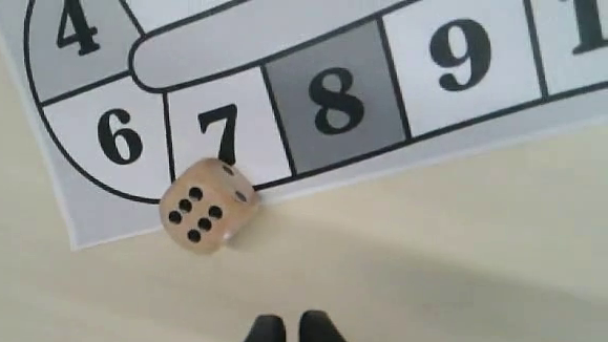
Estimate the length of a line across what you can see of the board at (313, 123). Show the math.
Actual size ≈ 21.8 cm
Endpoints: (33, 123), (584, 123)
Apparent size = 584 - 33 = 551 px
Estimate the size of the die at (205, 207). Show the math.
Actual size ≈ 3.8 cm
Endpoints: (172, 238), (241, 174)
Apparent size = √((241 - 172)² + (238 - 174)²) = 94 px
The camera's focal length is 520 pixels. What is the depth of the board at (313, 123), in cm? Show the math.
Depth = focal length × actual size / apparent size = 520 × 21.8 / 551 = 20.6 cm
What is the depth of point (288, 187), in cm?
20.9
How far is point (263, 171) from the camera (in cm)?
21.0
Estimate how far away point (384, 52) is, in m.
0.186
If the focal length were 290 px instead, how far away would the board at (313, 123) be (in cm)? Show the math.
Depth = focal length × actual size / apparent size = 290 × 21.8 / 551 = 11.5 cm
